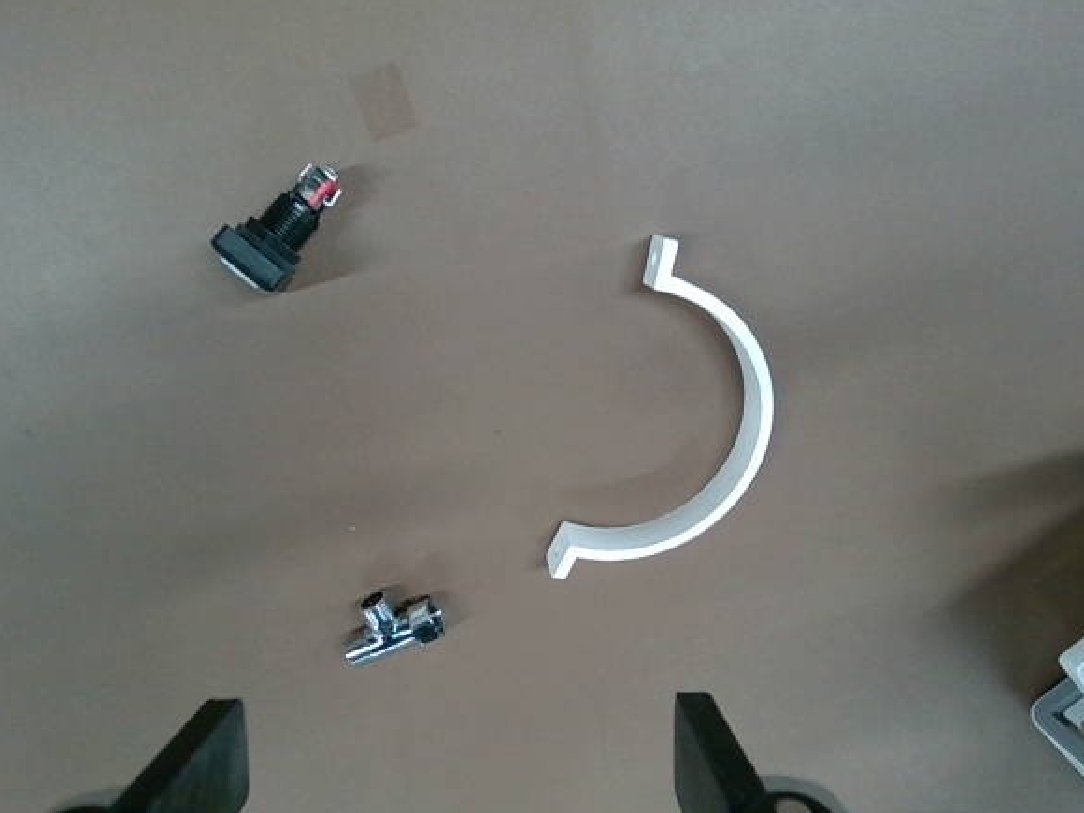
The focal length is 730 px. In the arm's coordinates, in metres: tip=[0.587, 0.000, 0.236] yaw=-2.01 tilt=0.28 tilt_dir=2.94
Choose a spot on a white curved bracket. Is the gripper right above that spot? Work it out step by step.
White curved bracket: at (599, 542)
Going straight down, the gripper lands at: (459, 398)
Offset right in the image ≈ 0.076 m
Offset up in the image ≈ -0.086 m
Image right, in the arm's axes = (cos(yaw), sin(yaw)) = (cos(-2.01), sin(-2.01)) = (-0.425, -0.905)
Image up, in the arm's axes = (-sin(yaw), cos(yaw)) = (0.905, -0.425)
Move = offset right × image right + offset up × image up = 0.076 × (-0.425, -0.905) + (-0.086) × (0.905, -0.425) = (-0.110, -0.032) m
Target = tip + move = (0.587, 0.000) + (-0.110, -0.032) = (0.477, -0.032) m
Length of the move = √((-0.110)² + (-0.032)²) = 0.115 m
Lined up (within 0.02 m)? 0.115 ≥ 0.02, so no
